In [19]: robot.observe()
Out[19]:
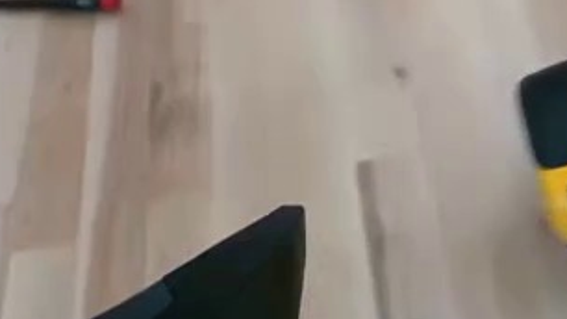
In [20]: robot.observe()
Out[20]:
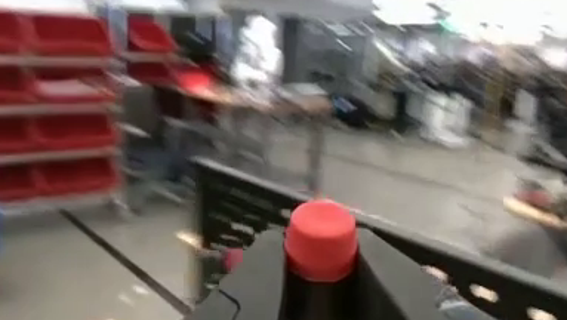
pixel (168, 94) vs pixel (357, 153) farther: pixel (357, 153)
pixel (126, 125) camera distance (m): 3.736
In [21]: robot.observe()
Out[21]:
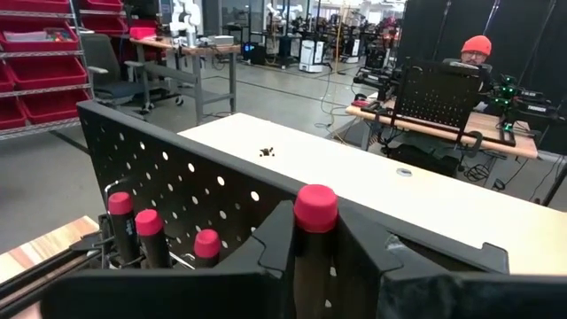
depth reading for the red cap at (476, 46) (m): 1.993
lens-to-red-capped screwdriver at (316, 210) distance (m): 0.086
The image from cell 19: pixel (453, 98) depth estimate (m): 0.372
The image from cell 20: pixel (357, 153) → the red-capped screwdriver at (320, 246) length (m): 5.247
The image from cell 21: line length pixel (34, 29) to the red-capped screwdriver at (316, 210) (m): 3.662
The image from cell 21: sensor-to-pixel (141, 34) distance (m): 3.567
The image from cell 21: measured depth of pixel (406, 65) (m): 1.954
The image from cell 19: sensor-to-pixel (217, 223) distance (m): 0.381
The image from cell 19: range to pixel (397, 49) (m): 0.398
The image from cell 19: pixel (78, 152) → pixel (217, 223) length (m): 0.115
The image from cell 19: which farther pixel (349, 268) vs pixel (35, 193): pixel (35, 193)
